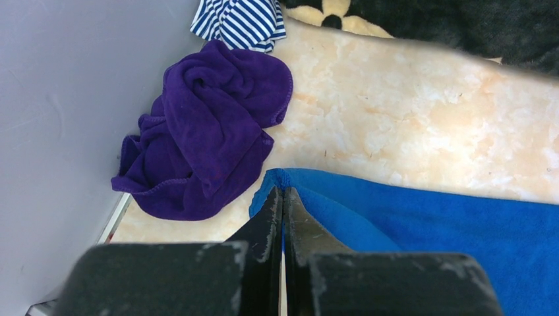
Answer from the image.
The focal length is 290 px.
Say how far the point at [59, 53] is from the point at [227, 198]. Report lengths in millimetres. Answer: 222 millimetres
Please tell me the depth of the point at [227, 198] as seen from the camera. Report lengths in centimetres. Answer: 34.2 centimetres
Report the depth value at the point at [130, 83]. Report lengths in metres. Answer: 0.362 metres
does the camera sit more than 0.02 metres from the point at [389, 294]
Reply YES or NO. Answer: YES
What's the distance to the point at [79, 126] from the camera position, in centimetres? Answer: 32.0 centimetres
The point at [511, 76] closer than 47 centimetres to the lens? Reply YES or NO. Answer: YES
